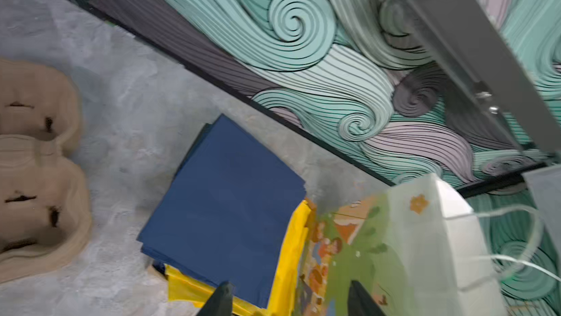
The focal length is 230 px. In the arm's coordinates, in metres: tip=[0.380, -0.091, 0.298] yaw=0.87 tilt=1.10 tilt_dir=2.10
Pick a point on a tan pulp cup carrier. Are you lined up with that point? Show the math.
Tan pulp cup carrier: pixel (29, 194)
Going straight down, the gripper lands at: (179, 301)
Offset right in the image ≈ -0.161 m
Offset up in the image ≈ 0.090 m
Image right, in the arm's axes = (cos(yaw), sin(yaw)) = (cos(0.87), sin(0.87)) = (0.645, 0.764)
Image up, in the arm's axes = (-sin(yaw), cos(yaw)) = (-0.764, 0.645)
Move = offset right × image right + offset up × image up = -0.161 × (0.645, 0.764) + 0.090 × (-0.764, 0.645) = (-0.173, -0.065) m
New position = tip + move = (0.380, -0.091) + (-0.173, -0.065) = (0.207, -0.156) m
Length of the move = √((-0.173)² + (-0.065)²) = 0.185 m
Lined up (within 0.02 m)? 0.185 ≥ 0.02, so no
